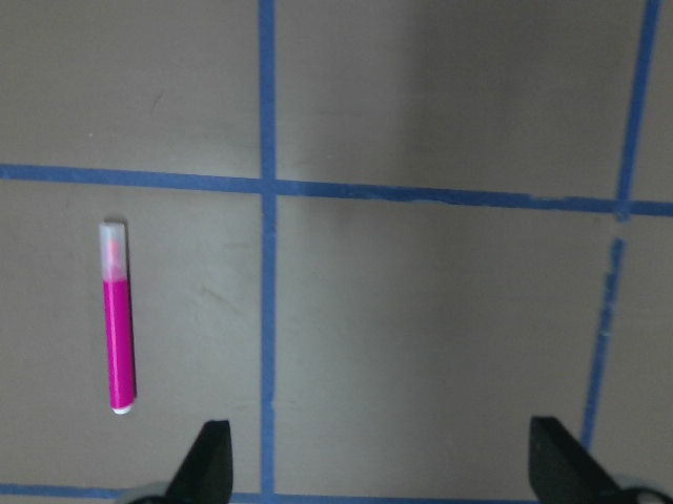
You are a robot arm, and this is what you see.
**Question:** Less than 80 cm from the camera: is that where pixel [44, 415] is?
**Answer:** yes

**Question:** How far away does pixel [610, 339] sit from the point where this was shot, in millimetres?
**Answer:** 342 mm

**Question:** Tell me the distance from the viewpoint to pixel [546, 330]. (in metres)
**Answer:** 0.338 m

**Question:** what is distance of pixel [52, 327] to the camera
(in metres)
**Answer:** 0.327 m

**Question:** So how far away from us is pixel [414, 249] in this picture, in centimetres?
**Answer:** 32.2 cm

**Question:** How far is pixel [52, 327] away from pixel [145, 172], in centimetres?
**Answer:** 12.6 cm

